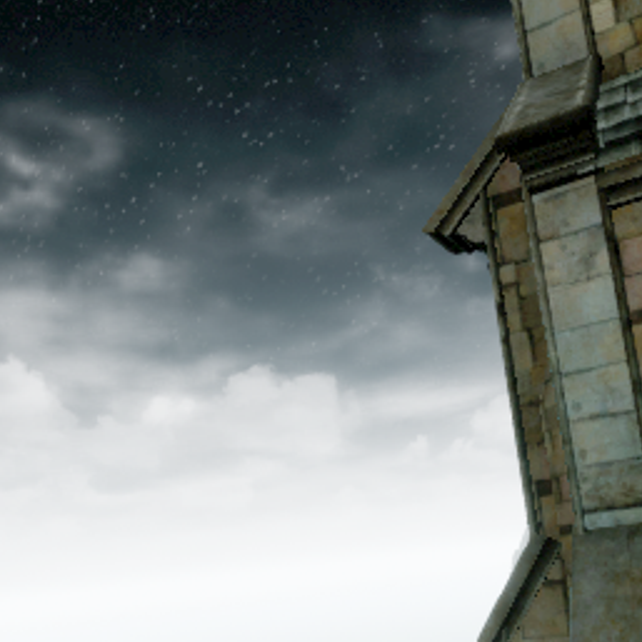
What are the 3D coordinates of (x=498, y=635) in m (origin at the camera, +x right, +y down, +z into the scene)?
(1.95, 3.47, 8.26)

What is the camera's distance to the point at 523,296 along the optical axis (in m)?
9.06

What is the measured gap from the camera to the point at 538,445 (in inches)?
338

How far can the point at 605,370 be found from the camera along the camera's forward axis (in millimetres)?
7535

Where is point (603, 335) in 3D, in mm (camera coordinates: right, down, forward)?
(2723, 196, 7627)

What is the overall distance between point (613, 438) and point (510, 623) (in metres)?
2.46

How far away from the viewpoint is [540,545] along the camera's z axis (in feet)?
27.0

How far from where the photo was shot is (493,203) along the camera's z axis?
951 cm

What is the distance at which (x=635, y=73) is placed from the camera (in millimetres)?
8860

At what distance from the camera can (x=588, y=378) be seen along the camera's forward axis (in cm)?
760

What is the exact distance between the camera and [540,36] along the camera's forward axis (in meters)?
9.61

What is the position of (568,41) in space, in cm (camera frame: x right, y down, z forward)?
(280, -304, 942)

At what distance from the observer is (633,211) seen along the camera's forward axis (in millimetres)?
7811

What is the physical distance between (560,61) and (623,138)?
185 centimetres

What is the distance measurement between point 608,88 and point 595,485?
4.35 metres
